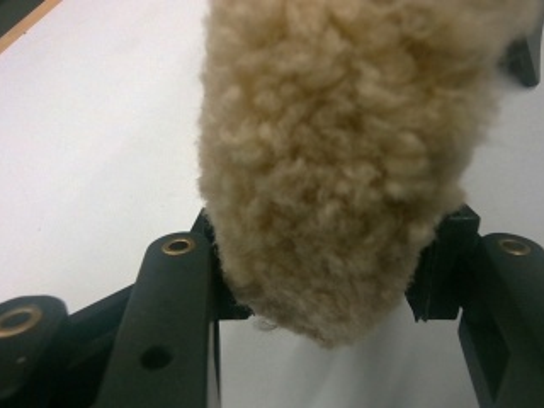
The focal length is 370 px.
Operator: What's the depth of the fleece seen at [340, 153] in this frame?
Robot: Around 6.2 centimetres.
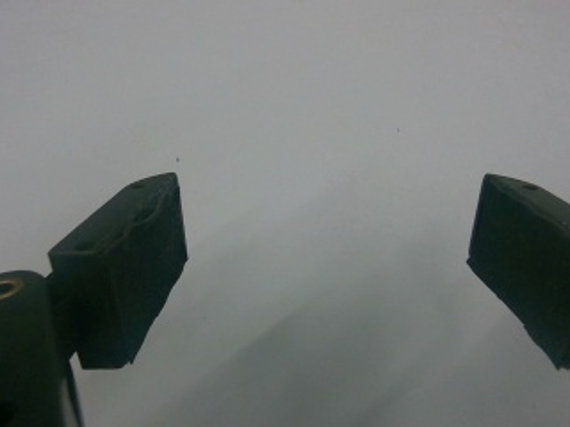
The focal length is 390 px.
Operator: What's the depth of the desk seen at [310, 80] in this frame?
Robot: Around 20.7 centimetres.
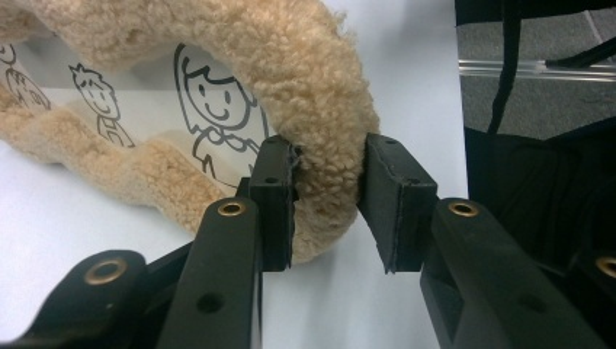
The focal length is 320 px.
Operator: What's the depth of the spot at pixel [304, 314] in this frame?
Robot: Around 14.5 centimetres.
